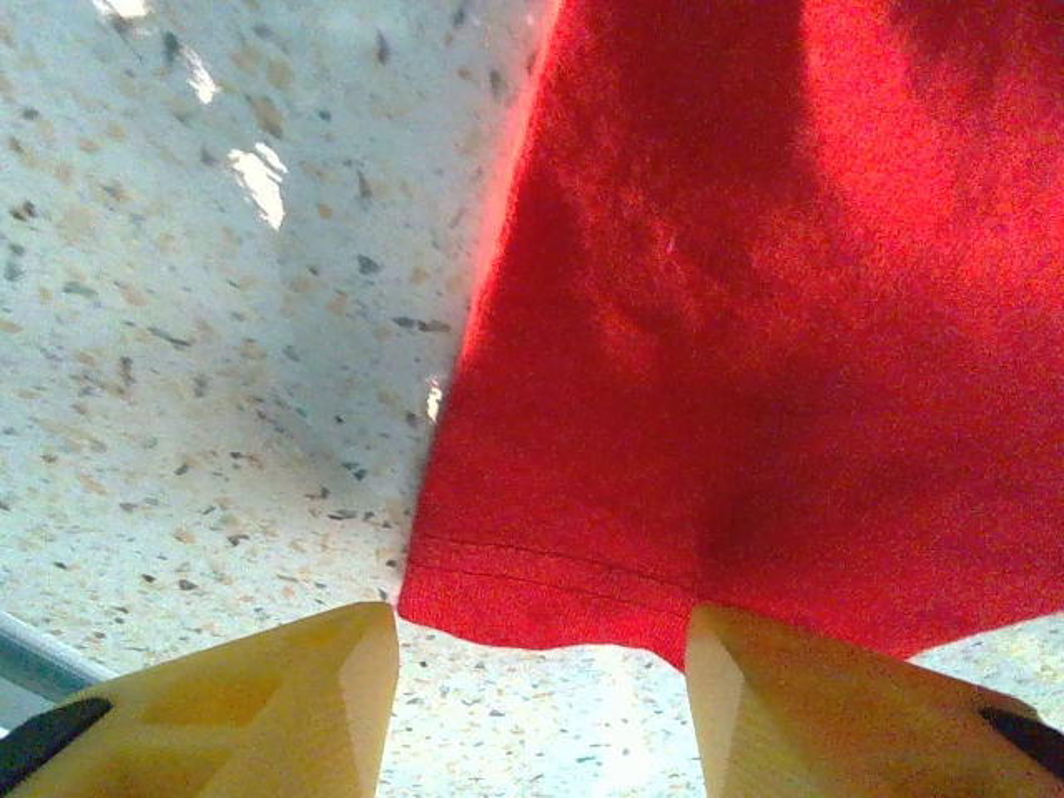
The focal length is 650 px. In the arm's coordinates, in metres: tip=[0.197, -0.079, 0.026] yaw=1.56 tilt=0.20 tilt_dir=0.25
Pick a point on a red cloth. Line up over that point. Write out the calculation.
Red cloth: pixel (758, 381)
Where the gripper would land: (536, 540)
Gap right in the picture ≈ 0.031 m
Gap up in the picture ≈ 0.031 m
Picture right, in the arm's axes = (cos(yaw), sin(yaw)) = (cos(1.56), sin(1.56)) = (0.011, 1.000)
Picture up, in the arm's axes = (-sin(yaw), cos(yaw)) = (-1.000, 0.011)
Move = gap right × picture right + gap up × picture up = 0.031 × (0.011, 1.000) + 0.031 × (-1.000, 0.011) = (-0.031, 0.031) m
Goal = tip + move = (0.197, -0.079) + (-0.031, 0.031) = (0.166, -0.048) m
Distance to move = √((-0.031)² + 0.031²) = 0.044 m
Lined up already (within 0.02 m)? 0.044 ≥ 0.02, so no
